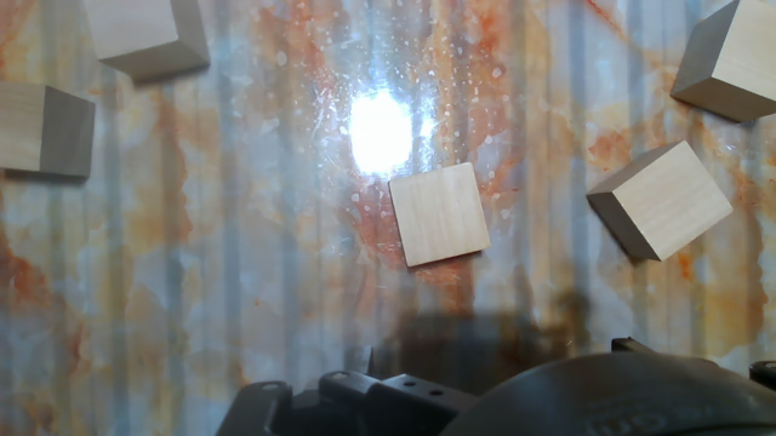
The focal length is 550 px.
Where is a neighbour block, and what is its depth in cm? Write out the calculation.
Position in the image: (46, 116)
Edge pixels: (41, 171), (48, 87)
Size in the image = √((48 − 41)² + (171 − 87)²) = 84 px
True size ≈ 5.8 cm
Depth = focal length × true size ÷ size in the image = 550 × 5.8 ÷ 84 = 38.0 cm
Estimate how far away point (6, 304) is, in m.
0.43
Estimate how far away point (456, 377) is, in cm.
43.1
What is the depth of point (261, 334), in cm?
43.0
